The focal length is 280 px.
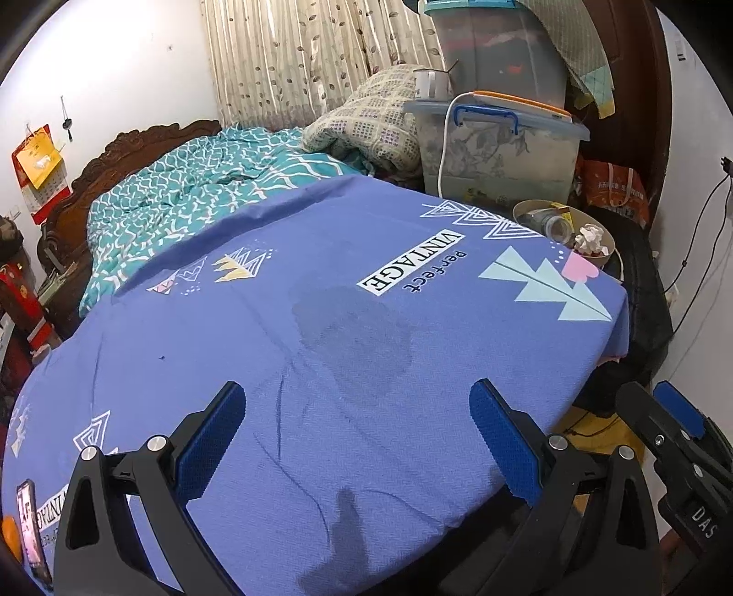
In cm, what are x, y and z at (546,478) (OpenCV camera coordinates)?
(5.2, 4.7, 5.4)

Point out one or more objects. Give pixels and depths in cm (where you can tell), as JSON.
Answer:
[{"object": "blue cloth", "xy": [321, 344], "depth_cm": 26.4}, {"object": "clear storage tub", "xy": [500, 156]}]

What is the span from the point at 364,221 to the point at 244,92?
82.57 inches

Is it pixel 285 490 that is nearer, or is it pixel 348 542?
pixel 348 542

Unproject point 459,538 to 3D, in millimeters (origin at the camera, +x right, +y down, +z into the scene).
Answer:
(68, 156, 135)

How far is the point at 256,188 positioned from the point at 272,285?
600 mm

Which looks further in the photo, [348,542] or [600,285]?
[600,285]

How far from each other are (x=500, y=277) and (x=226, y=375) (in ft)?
1.036

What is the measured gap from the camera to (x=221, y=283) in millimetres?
390

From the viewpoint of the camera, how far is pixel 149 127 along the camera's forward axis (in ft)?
4.487

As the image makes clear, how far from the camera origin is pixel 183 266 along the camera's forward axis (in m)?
0.504

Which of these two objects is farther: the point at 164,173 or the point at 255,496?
the point at 164,173

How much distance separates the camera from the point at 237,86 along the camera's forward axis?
1.566 metres

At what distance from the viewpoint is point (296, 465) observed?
0.179 m

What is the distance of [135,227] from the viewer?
2.759 ft

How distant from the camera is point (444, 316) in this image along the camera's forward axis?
0.877ft

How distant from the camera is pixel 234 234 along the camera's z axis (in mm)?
543

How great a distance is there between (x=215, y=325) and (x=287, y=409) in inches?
6.52
